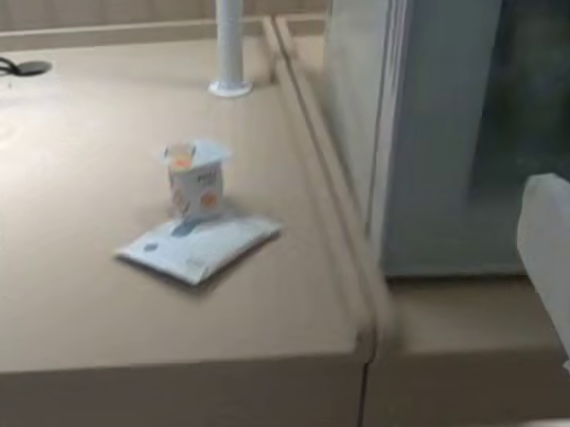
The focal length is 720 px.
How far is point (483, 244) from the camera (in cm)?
57.1
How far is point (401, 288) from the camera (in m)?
0.594
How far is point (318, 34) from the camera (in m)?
1.085
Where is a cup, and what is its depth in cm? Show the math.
Position in the image: (193, 157)
Edges: (194, 141), (207, 219)
Size in pixels = sqrt((207 - 194)^2 + (219 - 141)^2) = 79 px
Actual size: about 7.5 cm
Depth = focal length * actual size / size in pixels = 720 * 7.5 / 79 = 68.4 cm
